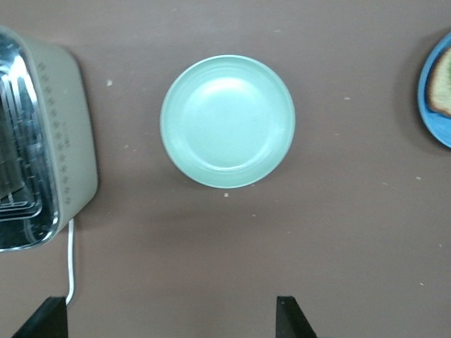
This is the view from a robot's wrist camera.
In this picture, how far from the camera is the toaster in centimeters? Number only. 36.7
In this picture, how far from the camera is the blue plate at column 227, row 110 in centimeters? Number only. 54.5
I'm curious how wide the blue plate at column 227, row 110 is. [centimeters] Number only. 20.1
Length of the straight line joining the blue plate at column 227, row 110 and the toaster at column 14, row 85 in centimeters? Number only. 29.7
